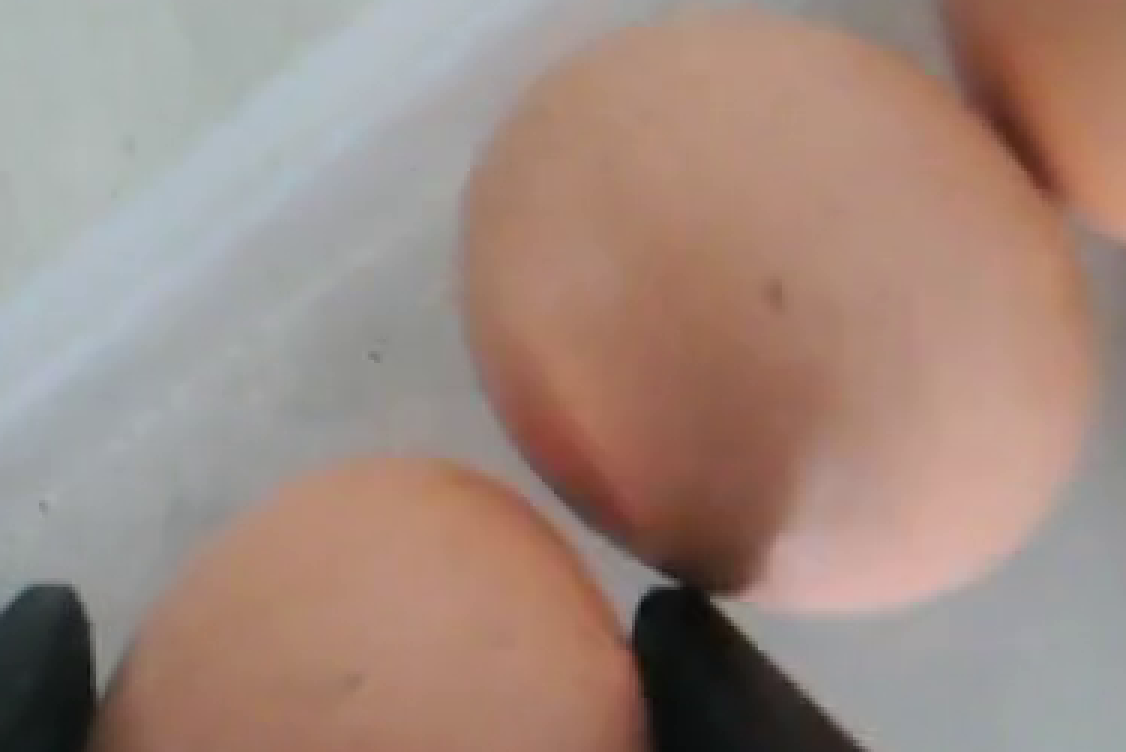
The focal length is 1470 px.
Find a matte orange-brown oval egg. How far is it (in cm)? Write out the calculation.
Location: (783, 334)
Edges: (582, 509), (974, 117)
Apparent size = sqrt((974 - 582)^2 + (509 - 117)^2) = 554 px
Actual size ≈ 4.3 cm
Depth = focal length * actual size / apparent size = 1470 * 4.3 / 554 = 11.4 cm
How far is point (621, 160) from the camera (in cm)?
11.4
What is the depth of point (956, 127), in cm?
11.2
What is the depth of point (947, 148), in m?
0.111
